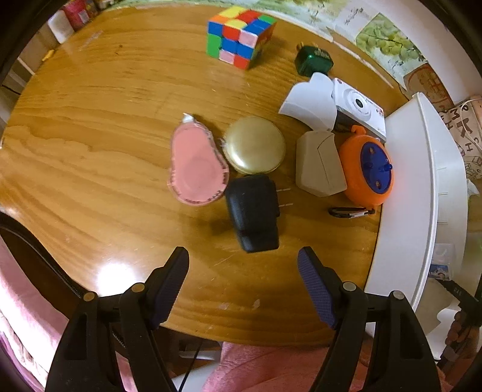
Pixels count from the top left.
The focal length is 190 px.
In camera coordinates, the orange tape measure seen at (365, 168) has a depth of 15 cm.
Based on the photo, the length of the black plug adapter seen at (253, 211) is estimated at 6 cm.
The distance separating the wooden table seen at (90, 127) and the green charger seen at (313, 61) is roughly 26 cm.
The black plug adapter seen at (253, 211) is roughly 4 cm across.
